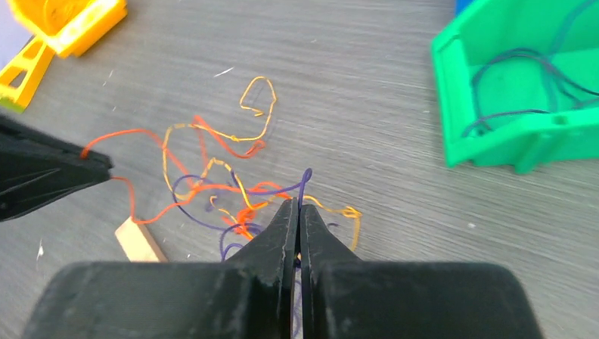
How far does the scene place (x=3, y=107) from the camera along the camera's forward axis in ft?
1.674

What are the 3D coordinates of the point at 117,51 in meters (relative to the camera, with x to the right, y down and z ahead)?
(-0.263, -0.170, 0.476)

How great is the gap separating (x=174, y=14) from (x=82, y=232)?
1.034 feet

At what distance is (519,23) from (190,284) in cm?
30.9

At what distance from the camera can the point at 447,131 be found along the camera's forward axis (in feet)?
0.814

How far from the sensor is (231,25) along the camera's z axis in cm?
42.3

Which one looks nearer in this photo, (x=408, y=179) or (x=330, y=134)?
(x=408, y=179)

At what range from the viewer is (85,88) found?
464mm

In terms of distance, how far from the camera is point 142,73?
440 millimetres

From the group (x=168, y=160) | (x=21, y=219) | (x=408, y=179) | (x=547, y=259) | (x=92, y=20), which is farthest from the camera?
(x=92, y=20)

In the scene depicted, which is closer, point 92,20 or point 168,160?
point 168,160

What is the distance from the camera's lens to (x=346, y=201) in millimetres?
285

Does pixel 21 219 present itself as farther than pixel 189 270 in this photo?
Yes

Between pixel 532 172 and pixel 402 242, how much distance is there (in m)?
0.114

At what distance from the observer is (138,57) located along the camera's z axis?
0.455 meters

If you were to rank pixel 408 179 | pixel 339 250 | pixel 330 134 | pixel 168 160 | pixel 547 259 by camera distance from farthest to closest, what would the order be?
pixel 168 160 → pixel 330 134 → pixel 408 179 → pixel 547 259 → pixel 339 250

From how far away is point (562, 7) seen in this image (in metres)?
0.235

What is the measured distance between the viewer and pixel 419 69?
31.4cm

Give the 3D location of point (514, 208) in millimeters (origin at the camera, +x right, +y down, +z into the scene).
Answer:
(163, 30, 243)

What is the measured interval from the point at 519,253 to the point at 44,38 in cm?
60.2

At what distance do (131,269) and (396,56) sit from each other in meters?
0.339

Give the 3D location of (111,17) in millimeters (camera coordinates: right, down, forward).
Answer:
(-274, -221, 480)

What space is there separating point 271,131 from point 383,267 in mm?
310
